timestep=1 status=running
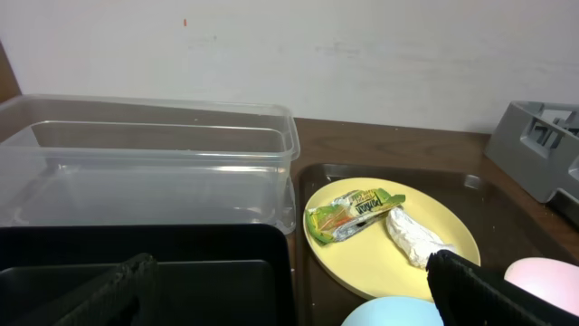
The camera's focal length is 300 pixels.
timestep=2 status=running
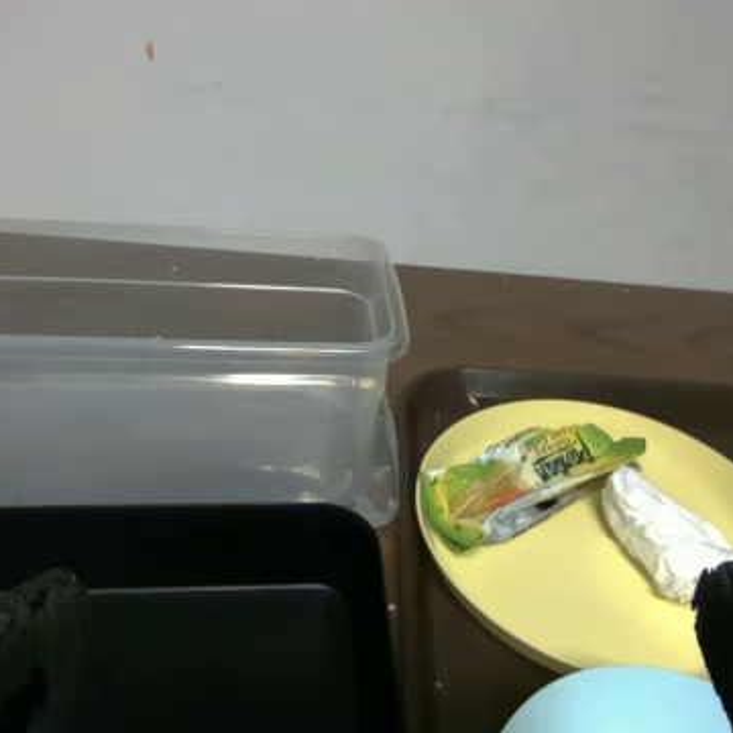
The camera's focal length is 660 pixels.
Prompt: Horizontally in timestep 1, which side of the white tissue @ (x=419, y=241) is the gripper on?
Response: left

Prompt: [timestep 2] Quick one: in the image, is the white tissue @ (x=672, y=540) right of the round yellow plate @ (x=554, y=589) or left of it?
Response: right

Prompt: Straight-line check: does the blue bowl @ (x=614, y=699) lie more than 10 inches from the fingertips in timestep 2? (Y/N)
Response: N

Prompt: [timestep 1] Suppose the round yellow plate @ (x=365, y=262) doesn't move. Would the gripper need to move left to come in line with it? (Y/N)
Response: N

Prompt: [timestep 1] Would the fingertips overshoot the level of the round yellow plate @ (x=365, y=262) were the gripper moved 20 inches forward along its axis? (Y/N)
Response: Y

